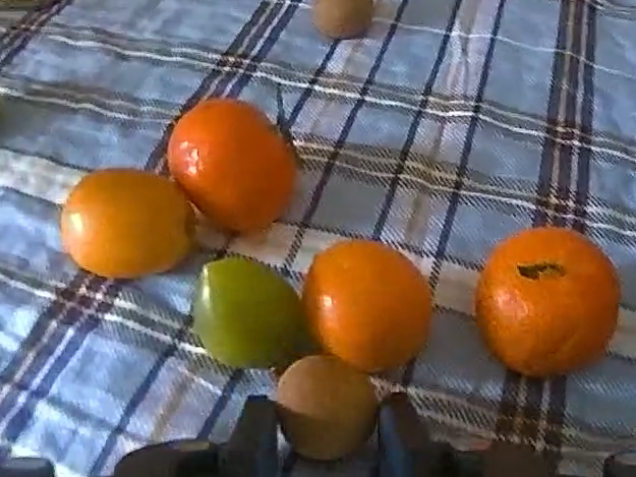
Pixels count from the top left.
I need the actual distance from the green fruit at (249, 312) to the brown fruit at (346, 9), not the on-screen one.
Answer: In the real scene, the green fruit at (249, 312) and the brown fruit at (346, 9) are separated by 15.1 cm, point to point.
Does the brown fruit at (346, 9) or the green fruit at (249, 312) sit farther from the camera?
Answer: Of the brown fruit at (346, 9) and the green fruit at (249, 312), the camera is farther from the brown fruit.
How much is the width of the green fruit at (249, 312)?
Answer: A grasp on the green fruit at (249, 312) requires a jaw opening of about 2.7 cm.
